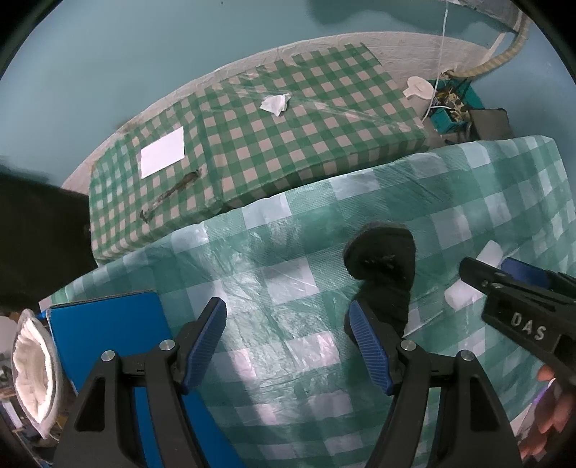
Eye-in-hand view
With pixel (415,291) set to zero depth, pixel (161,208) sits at 408 millimeters.
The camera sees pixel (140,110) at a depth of 530 millimeters.
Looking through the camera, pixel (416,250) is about 146 millimeters away.
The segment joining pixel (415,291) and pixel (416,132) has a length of 511 millimeters.
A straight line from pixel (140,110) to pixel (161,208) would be 384 millimeters long.
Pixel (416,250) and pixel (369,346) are 97 millimeters apart.
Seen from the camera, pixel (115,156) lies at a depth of 597 millimeters.
